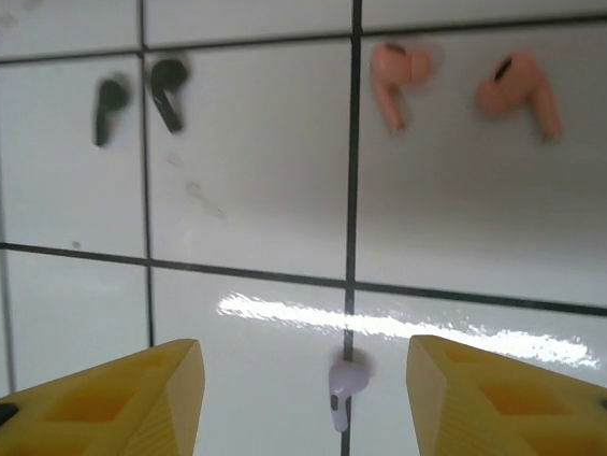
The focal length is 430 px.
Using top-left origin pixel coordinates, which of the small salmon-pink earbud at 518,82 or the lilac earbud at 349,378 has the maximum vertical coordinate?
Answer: the lilac earbud
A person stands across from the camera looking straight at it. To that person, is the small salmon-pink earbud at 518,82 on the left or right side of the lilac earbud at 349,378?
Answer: left
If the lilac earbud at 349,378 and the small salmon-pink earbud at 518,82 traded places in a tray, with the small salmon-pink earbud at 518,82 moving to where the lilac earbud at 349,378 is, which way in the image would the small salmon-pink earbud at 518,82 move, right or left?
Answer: left
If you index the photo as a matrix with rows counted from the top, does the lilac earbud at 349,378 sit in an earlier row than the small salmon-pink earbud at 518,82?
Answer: no
